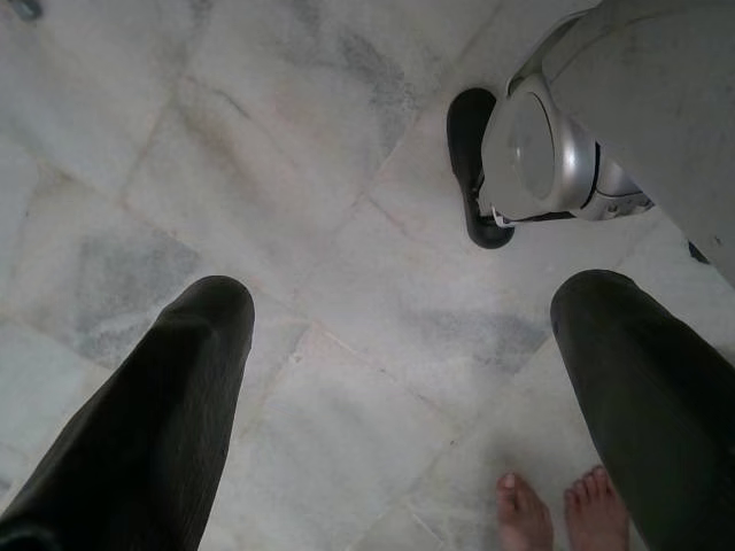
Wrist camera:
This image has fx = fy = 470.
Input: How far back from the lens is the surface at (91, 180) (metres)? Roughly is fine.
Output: About 0.62 m.
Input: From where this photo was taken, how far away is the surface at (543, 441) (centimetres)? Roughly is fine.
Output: About 66 cm.
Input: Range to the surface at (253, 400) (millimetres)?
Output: About 684 mm.
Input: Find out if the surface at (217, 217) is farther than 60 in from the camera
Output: No.
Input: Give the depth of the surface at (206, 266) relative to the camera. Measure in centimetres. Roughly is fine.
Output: About 64 cm.
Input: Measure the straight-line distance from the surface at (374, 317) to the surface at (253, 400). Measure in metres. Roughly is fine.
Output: About 0.23 m.
